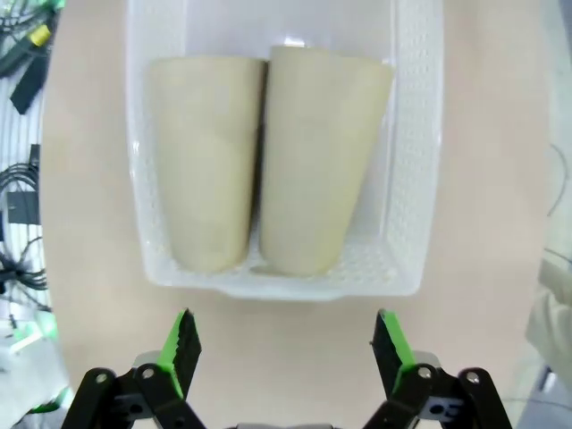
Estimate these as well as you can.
lens-to-tan cup at pixel 326,100 distance - 18cm
estimated width of the tan cup at pixel 326,100 - 7cm
